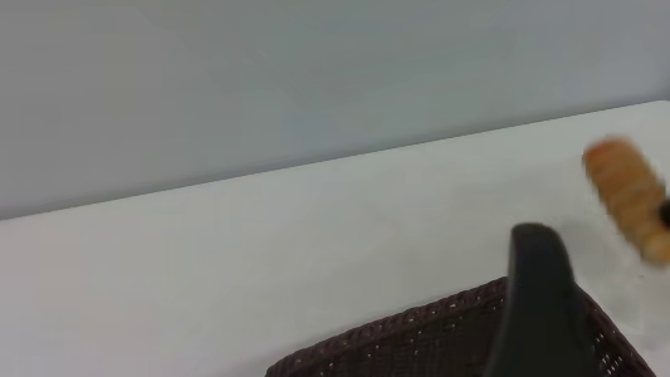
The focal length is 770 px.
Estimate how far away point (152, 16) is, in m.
0.712
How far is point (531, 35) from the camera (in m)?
0.943
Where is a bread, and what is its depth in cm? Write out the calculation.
Position in the image: (632, 194)
Opposite edges: (614, 219), (662, 185)
Apparent size = √((662 - 614)² + (219 - 185)²) = 59 px
True size ≈ 5.1 cm
Distance from the camera = focal length × true size / apparent size = 770 × 5.1 / 59 = 66.6 cm
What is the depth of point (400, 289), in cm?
78.6
